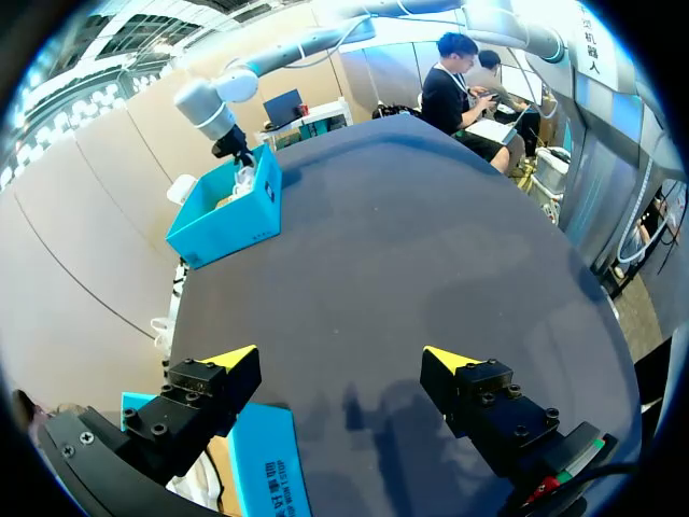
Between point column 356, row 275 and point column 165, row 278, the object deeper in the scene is point column 165, row 278.
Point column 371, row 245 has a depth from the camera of 456 millimetres.
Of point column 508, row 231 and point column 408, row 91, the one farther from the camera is point column 408, row 91.
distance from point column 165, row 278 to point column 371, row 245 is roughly 2033 millimetres
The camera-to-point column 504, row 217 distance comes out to 406 millimetres.
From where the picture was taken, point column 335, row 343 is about 351 millimetres away.
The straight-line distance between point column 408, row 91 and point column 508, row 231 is 2102 millimetres.
